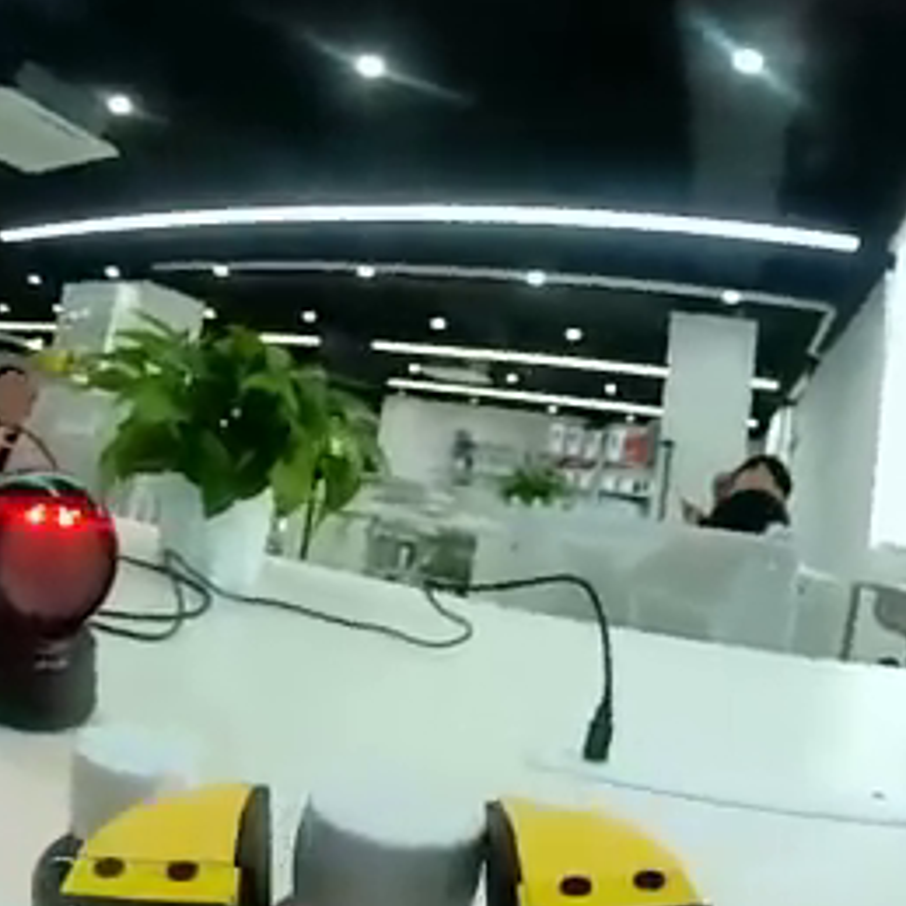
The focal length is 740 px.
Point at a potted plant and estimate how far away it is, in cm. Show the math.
Location: (253, 428)
Endpoints: (138, 330), (295, 508)
Size in the image = √((295 − 138)² + (508 − 330)²) = 237 px
Actual size ≈ 27.6 cm
Depth = focal length × actual size / size in the image = 740 × 27.6 / 237 = 86.2 cm
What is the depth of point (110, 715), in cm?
39.6
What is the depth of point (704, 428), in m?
5.11
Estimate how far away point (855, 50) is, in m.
2.35
